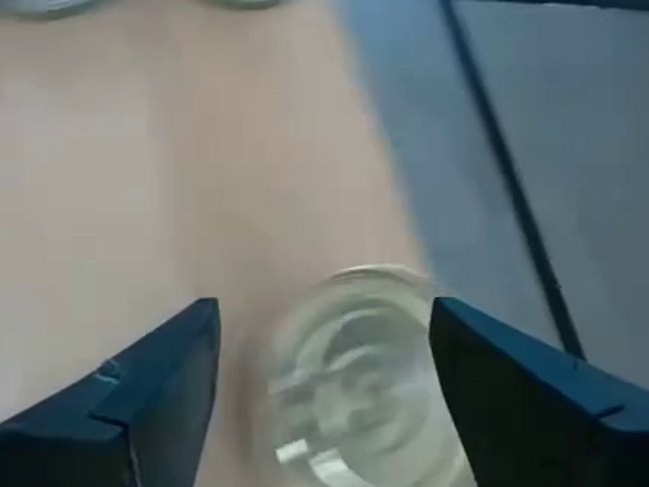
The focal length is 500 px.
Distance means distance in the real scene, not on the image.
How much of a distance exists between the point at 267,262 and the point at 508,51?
1.828m

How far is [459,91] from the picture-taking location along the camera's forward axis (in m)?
1.617

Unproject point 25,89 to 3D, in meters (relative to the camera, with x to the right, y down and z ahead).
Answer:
(-0.117, -0.060, 0.186)

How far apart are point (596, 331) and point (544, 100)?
2.576 ft

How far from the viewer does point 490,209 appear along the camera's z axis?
1.508 m

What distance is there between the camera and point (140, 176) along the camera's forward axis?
0.622 feet

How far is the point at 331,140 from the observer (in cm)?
22.7

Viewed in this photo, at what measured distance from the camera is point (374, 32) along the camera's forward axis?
156.7 cm

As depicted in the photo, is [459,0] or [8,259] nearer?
[8,259]

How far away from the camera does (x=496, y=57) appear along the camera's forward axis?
5.670ft

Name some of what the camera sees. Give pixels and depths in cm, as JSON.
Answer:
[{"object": "gold-topped tin", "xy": [360, 380], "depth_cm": 16.8}]

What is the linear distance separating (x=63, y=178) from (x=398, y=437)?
0.152m

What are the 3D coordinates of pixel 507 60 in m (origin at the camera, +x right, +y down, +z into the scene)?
(0.625, -0.629, 1.744)

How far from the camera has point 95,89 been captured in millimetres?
196

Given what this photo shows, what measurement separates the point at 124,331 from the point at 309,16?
0.176m

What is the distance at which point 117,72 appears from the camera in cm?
20.2

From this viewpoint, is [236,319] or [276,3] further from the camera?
[276,3]
